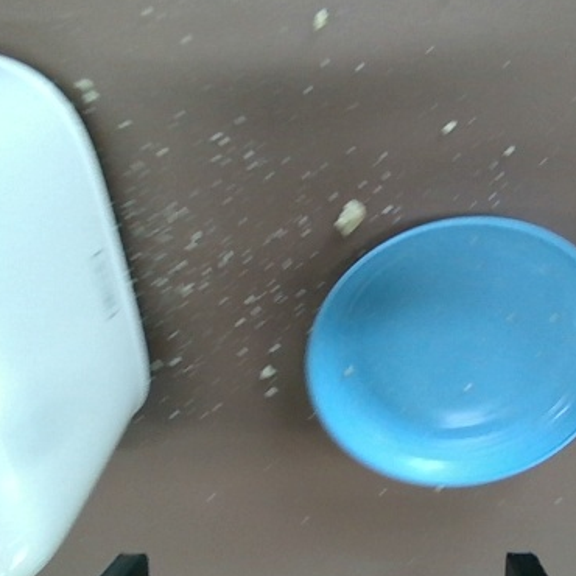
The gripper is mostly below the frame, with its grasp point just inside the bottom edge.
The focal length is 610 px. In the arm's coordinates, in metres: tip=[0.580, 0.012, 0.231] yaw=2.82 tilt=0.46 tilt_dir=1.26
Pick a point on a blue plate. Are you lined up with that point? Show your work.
Blue plate: at (464, 347)
Going straight down, the gripper lands at: (346, 239)
Offset right in the image ≈ 0.075 m
Offset up in the image ≈ -0.075 m
Image right, in the arm's axes = (cos(yaw), sin(yaw)) = (cos(2.82), sin(2.82)) = (-0.949, 0.316)
Image up, in the arm's axes = (-sin(yaw), cos(yaw)) = (-0.316, -0.949)
Move = offset right · image right + offset up · image up = 0.075 · (-0.949, 0.316) + (-0.075) · (-0.316, -0.949) = (-0.047, 0.095) m
Target = tip + move = (0.580, 0.012) + (-0.047, 0.095) = (0.533, 0.107) m
Distance to move = √((-0.047)² + 0.095²) = 0.106 m
Lined up (within 0.02 m)? 0.106 ≥ 0.02, so no
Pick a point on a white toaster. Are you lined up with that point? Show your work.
White toaster: at (8, 361)
Going straight down, the gripper lands at: (346, 239)
Offset right in the image ≈ -0.131 m
Offset up in the image ≈ 0.010 m, ignoring height (the point only appears below the landing spot because of the viewpoint)
Image right, in the arm's axes = (cos(yaw), sin(yaw)) = (cos(2.82), sin(2.82)) = (-0.949, 0.316)
Image up, in the arm's axes = (-sin(yaw), cos(yaw)) = (-0.316, -0.949)
Move = offset right · image right + offset up · image up = -0.131 · (-0.949, 0.316) + 0.010 · (-0.316, -0.949) = (0.121, -0.051) m
Target = tip + move = (0.580, 0.012) + (0.121, -0.051) = (0.701, -0.039) m
Distance to move = √(0.121² + (-0.051)²) = 0.131 m
Lined up (within 0.02 m)? 0.131 ≥ 0.02, so no
